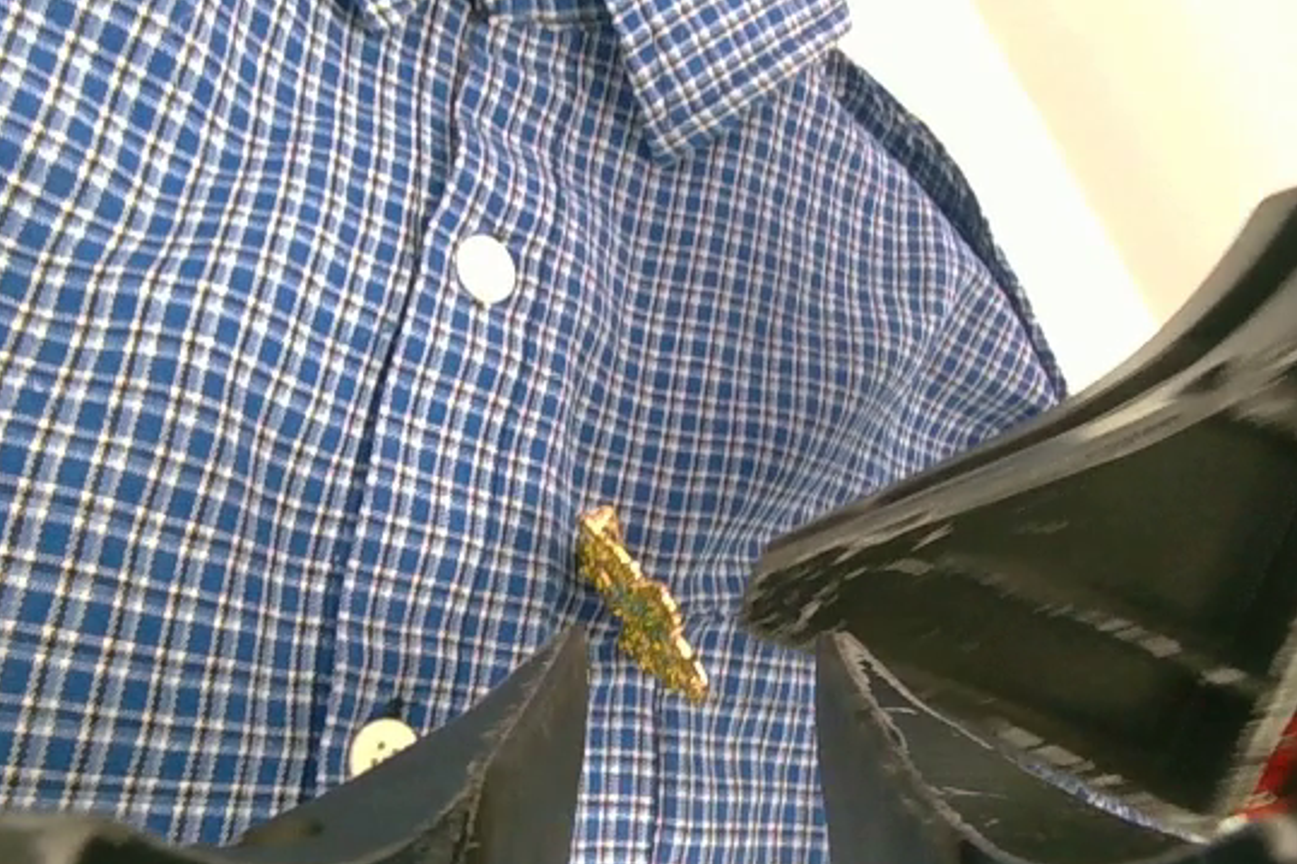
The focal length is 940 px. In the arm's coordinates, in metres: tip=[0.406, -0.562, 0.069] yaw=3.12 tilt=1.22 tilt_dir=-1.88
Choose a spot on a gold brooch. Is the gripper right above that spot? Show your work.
Gold brooch: at (655, 641)
Going straight down, the gripper lands at: (565, 675)
Gap right in the image ≈ 0.015 m
Gap up in the image ≈ 0.007 m
Image right, in the arm's axes = (cos(yaw), sin(yaw)) = (cos(3.12), sin(3.12)) = (-1.000, 0.022)
Image up, in the arm's axes = (-sin(yaw), cos(yaw)) = (-0.022, -1.000)
Move = gap right × image right + gap up × image up = 0.015 × (-1.000, 0.022) + 0.007 × (-0.022, -1.000) = (-0.015, -0.007) m
Goal = tip + move = (0.406, -0.562) + (-0.015, -0.007) = (0.391, -0.569) m
Distance to move = √((-0.015)² + (-0.007)²) = 0.017 m
Lined up (within 0.02 m)? 0.017 < 0.02, so yes
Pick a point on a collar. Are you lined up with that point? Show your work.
Collar: at (713, 30)
Going straight down, the gripper lands at: (565, 675)
Gap right in the image ≈ 0.021 m
Gap up in the image ≈ 0.145 m
Image right, in the arm's axes = (cos(yaw), sin(yaw)) = (cos(3.12), sin(3.12)) = (-1.000, 0.022)
Image up, in the arm's axes = (-sin(yaw), cos(yaw)) = (-0.022, -1.000)
Move = gap right × image right + gap up × image up = 0.021 × (-1.000, 0.022) + 0.145 × (-0.022, -1.000) = (-0.024, -0.145) m
Goal = tip + move = (0.406, -0.562) + (-0.024, -0.145) = (0.382, -0.707) m
Distance to move = √((-0.024)² + (-0.145)²) = 0.147 m
Lined up (within 0.02 m)? 0.147 ≥ 0.02, so no
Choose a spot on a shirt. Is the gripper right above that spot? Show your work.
Shirt: at (263, 480)
Going straight down, the gripper lands at: (565, 675)
Gap right in the image ≈ -0.058 m
Gap up in the image ≈ 0.029 m
Image right, in the arm's axes = (cos(yaw), sin(yaw)) = (cos(3.12), sin(3.12)) = (-1.000, 0.022)
Image up, in the arm's axes = (-sin(yaw), cos(yaw)) = (-0.022, -1.000)
Move = gap right × image right + gap up × image up = -0.058 × (-1.000, 0.022) + 0.029 × (-0.022, -1.000) = (0.057, -0.030) m
Goal = tip + move = (0.406, -0.562) + (0.057, -0.030) = (0.463, -0.592) m
Distance to move = √(0.057² + (-0.030)²) = 0.064 m
Lined up (within 0.02 m)? 0.064 ≥ 0.02, so no
